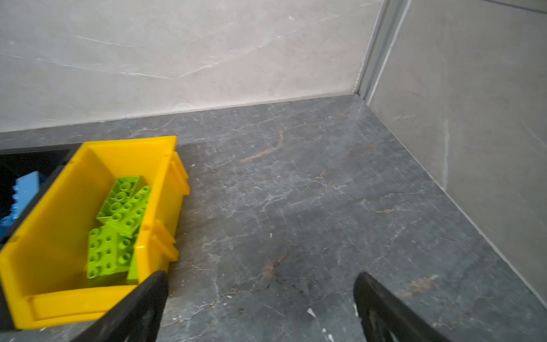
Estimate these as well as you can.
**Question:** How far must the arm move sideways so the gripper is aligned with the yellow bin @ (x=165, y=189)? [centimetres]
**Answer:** Just about 10.7 cm to the left.

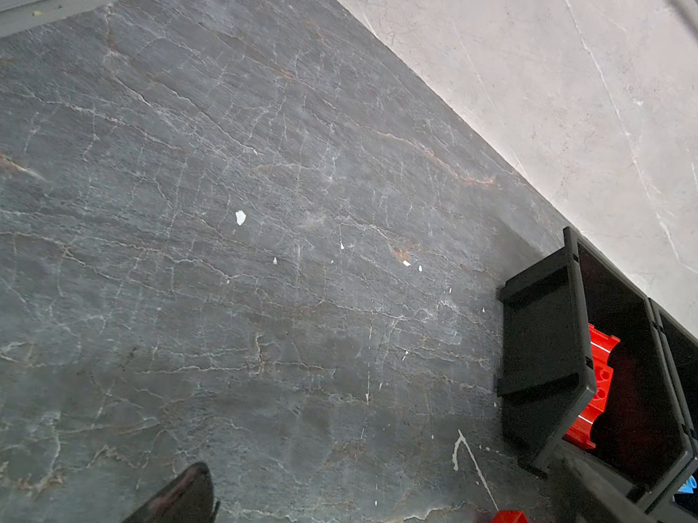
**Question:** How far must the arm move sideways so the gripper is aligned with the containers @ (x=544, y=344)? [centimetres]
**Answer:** Just about 12.3 cm to the right.

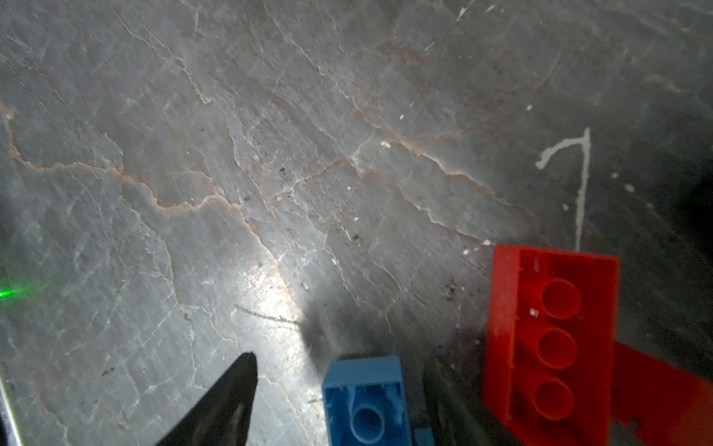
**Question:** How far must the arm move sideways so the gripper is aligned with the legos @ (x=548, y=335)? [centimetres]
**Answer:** Just about 7.6 cm to the right.

